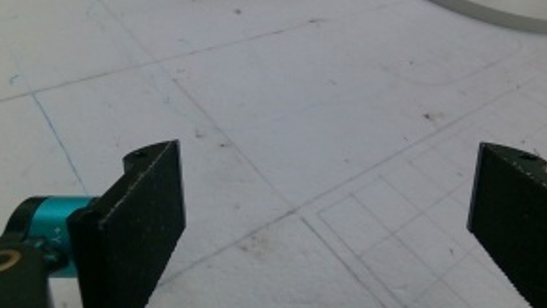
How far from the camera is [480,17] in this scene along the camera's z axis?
336mm

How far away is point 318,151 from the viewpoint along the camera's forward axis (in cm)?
19.4

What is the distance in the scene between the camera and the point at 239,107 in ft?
0.699

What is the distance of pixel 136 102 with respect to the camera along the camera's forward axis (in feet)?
0.679

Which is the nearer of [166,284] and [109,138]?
[166,284]

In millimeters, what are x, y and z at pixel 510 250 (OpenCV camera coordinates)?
(51, 21, 86)

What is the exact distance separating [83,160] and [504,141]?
210 mm

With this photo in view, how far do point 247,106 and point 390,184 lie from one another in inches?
3.28

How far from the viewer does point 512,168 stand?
8.3cm

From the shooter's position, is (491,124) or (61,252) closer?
(61,252)

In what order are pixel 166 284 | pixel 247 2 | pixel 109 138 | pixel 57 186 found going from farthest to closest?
1. pixel 247 2
2. pixel 109 138
3. pixel 57 186
4. pixel 166 284

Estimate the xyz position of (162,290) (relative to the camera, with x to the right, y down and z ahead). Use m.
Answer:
(-0.036, 0.045, 0.136)

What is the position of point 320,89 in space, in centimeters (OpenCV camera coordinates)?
(2.7, -3.7, 23.4)

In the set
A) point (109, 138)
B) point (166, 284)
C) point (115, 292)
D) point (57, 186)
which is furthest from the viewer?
point (109, 138)

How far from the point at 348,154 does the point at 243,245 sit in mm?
72

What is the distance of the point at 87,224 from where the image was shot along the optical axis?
2.64 inches

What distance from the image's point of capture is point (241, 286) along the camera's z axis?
0.460 ft

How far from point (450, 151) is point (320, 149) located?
6.8cm

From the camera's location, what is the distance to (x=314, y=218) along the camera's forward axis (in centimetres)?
16.4

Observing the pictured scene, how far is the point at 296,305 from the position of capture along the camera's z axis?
13.7cm

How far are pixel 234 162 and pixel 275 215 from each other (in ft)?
0.111

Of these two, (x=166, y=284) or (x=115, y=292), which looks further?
(x=166, y=284)

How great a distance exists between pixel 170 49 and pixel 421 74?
0.522ft
